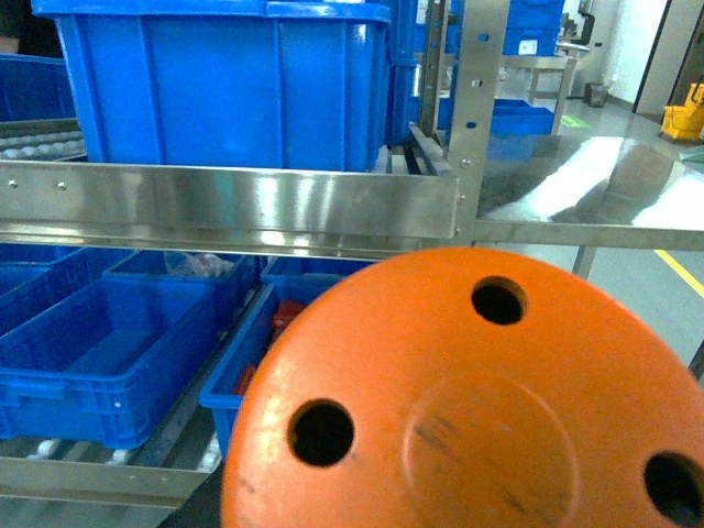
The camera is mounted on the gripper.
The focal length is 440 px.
camera range to the orange cap at <462, 407> ... 7 cm
the spot at pixel <134, 418> distance to camera ... 81 cm
the spot at pixel <375, 229> ↔ the orange cap at <462, 407> distance ... 43 cm
3D distance between the spot at pixel <485, 399> and the spot at pixel <134, 418> ... 89 cm
the spot at pixel <480, 64> distance from viewpoint ... 52 cm
the spot at pixel <32, 452> depth value ... 83 cm
